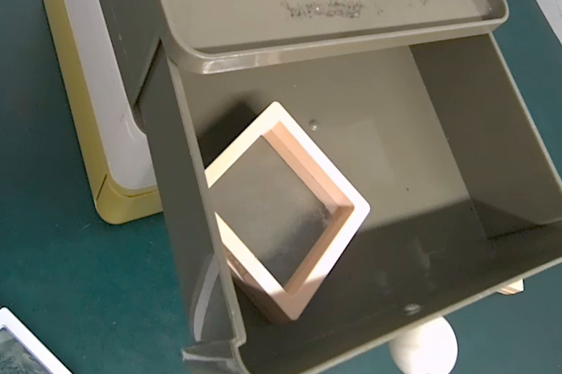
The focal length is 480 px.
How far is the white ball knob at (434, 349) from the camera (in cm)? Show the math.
Real span ≈ 2.7 cm
Edges: (397, 365), (457, 340)
Span in the image = √((457 - 397)² + (365 - 340)²) = 65 px
Depth = focal length · real span / span in the image = 480 · 2.7 / 65 = 19.9 cm
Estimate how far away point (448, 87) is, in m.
0.283
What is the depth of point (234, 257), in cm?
20.2
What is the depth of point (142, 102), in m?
0.206
